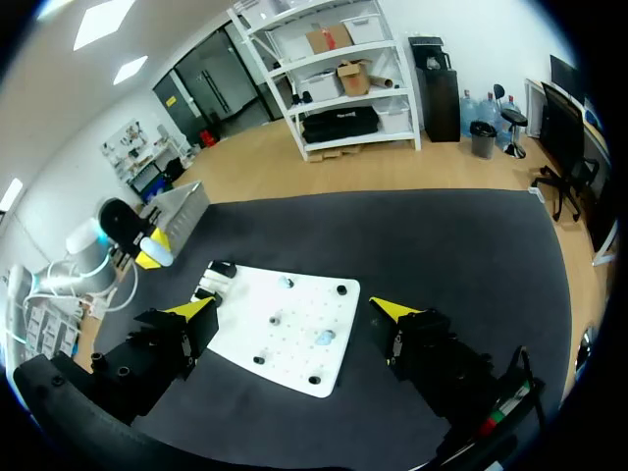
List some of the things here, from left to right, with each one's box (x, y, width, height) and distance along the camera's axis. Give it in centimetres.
gray plastic basket: [140, 182, 70, 76]; 49.7 cm
black bag: [164, 158, 20, 25]; 409.6 cm
white pegboard: [199, 266, 161, 131]; 25.5 cm
white metal shelf: [288, 86, 120, 30]; 135.5 cm
white storage bin: [301, 69, 42, 33]; 146.4 cm
black bag: [302, 106, 77, 37]; 184.0 cm
white metal shelf: [304, 131, 111, 21]; 166.6 cm
cardboard box: [338, 60, 32, 36]; 129.6 cm
white storage bin: [373, 99, 38, 35]; 145.9 cm

